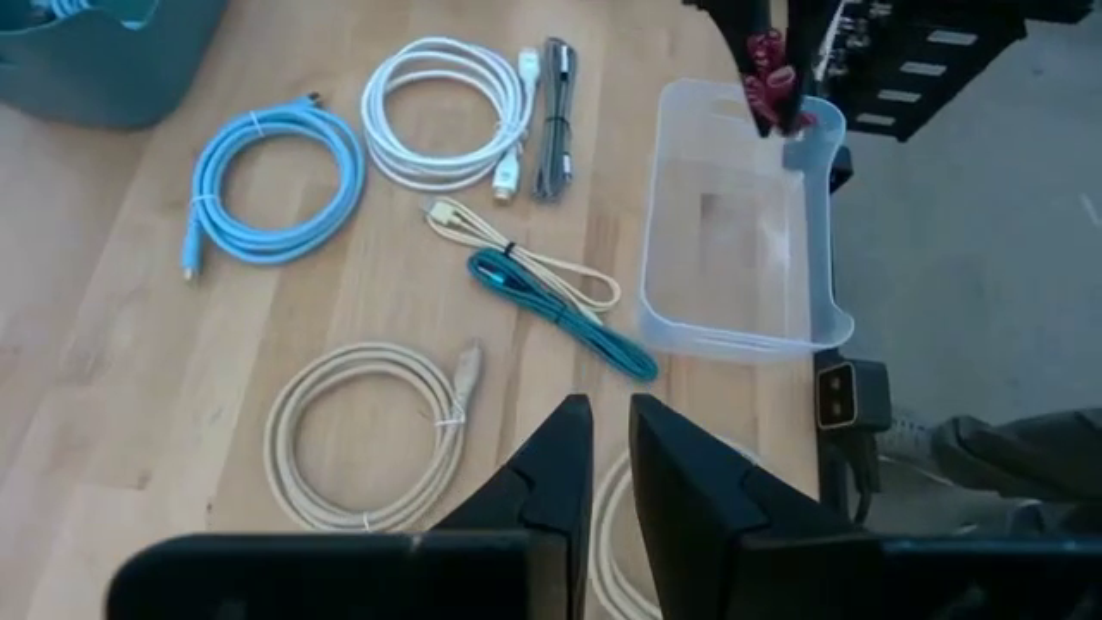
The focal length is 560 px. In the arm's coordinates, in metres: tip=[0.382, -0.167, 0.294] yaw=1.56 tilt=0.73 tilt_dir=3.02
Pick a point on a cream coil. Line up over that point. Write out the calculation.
Cream coil: pixel (367, 431)
Going straight down, the gripper lands at: (532, 503)
Gap right in the image ~ -0.118 m
Gap up in the image ~ 0.048 m
Image right, in the arm's axes = (cos(yaw), sin(yaw)) = (cos(1.56), sin(1.56)) = (0.011, 1.000)
Image up, in the arm's axes = (-sin(yaw), cos(yaw)) = (-1.000, 0.011)
Move = gap right * image right + gap up * image up = -0.118 * (0.011, 1.000) + 0.048 * (-1.000, 0.011) = (-0.049, -0.117) m
Goal = tip + move = (0.382, -0.167) + (-0.049, -0.117) = (0.333, -0.284) m
Length of the move = sqrt((-0.049)**2 + (-0.117)**2) = 0.127 m
Lined up to begin with (within 0.02 m)? 0.127 >= 0.02, so no
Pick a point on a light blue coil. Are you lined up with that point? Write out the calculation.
Light blue coil: pixel (272, 178)
Going straight down, the gripper lands at: (532, 503)
Gap right in the image ~ -0.220 m
Gap up in the image ~ 0.256 m
Image right, in the arm's axes = (cos(yaw), sin(yaw)) = (cos(1.56), sin(1.56)) = (0.011, 1.000)
Image up, in the arm's axes = (-sin(yaw), cos(yaw)) = (-1.000, 0.011)
Move = gap right * image right + gap up * image up = -0.220 * (0.011, 1.000) + 0.256 * (-1.000, 0.011) = (-0.258, -0.217) m
Goal = tip + move = (0.382, -0.167) + (-0.258, -0.217) = (0.124, -0.384) m
Length of the move = sqrt((-0.258)**2 + (-0.217)**2) = 0.337 m
Lined up (within 0.02 m)? 0.337 >= 0.02, so no
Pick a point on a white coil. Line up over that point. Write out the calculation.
White coil: pixel (451, 112)
Going straight down, the gripper lands at: (532, 503)
Gap right in the image ~ -0.076 m
Gap up in the image ~ 0.325 m
Image right, in the arm's axes = (cos(yaw), sin(yaw)) = (cos(1.56), sin(1.56)) = (0.011, 1.000)
Image up, in the arm's axes = (-sin(yaw), cos(yaw)) = (-1.000, 0.011)
Move = gap right * image right + gap up * image up = -0.076 * (0.011, 1.000) + 0.325 * (-1.000, 0.011) = (-0.326, -0.072) m
Goal = tip + move = (0.382, -0.167) + (-0.326, -0.072) = (0.056, -0.239) m
Length of the move = sqrt((-0.326)**2 + (-0.072)**2) = 0.334 m
Lined up to begin with (within 0.02 m)? 0.334 >= 0.02, so no
